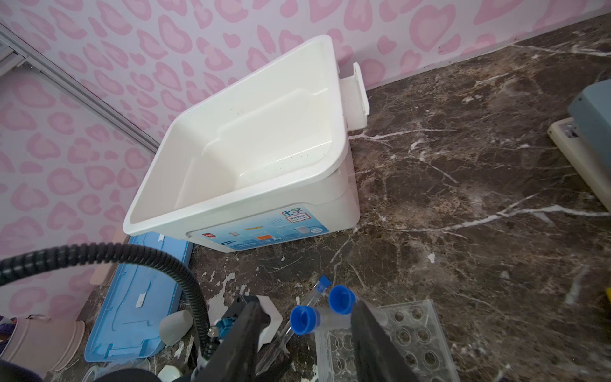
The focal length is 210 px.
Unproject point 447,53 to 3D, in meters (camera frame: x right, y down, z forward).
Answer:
(0.284, -0.255, 0.422)

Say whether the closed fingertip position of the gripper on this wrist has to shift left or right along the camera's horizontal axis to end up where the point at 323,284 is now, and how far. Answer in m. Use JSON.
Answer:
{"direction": "right", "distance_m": 0.029}

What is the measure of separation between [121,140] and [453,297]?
0.97 metres

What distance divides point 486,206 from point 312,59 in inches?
11.80

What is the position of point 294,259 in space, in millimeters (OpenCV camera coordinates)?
(-15, 103, 350)

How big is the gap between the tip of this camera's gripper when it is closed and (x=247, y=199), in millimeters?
135

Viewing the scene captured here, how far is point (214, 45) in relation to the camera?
0.48 metres

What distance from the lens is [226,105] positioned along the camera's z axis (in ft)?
1.27

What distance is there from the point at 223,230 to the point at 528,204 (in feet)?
1.25

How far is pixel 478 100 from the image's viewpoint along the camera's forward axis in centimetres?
33.9

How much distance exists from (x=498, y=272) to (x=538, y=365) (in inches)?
3.00

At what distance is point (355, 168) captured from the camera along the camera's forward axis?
38.0 cm

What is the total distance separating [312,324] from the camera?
0.455 ft

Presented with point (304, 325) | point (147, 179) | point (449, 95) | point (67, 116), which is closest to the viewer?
point (304, 325)

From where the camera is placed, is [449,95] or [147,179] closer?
[147,179]

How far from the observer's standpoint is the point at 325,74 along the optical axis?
332 mm

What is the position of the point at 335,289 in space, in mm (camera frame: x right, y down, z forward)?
(21, 60, 139)

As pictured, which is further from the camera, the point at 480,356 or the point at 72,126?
the point at 72,126

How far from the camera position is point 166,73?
1.823ft

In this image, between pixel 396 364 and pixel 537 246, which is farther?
pixel 537 246

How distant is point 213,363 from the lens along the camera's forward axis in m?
0.06

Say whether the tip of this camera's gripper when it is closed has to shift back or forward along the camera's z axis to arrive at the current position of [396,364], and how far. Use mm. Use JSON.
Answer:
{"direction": "back", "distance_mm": 34}

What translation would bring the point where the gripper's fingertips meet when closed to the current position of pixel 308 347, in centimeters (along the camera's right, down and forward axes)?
(0.7, 14.0, 18.5)

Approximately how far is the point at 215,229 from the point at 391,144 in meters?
0.31

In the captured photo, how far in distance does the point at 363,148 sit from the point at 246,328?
365 mm

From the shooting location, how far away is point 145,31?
1.578 feet

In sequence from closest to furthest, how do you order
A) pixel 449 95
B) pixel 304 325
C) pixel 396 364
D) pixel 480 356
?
pixel 396 364, pixel 304 325, pixel 480 356, pixel 449 95
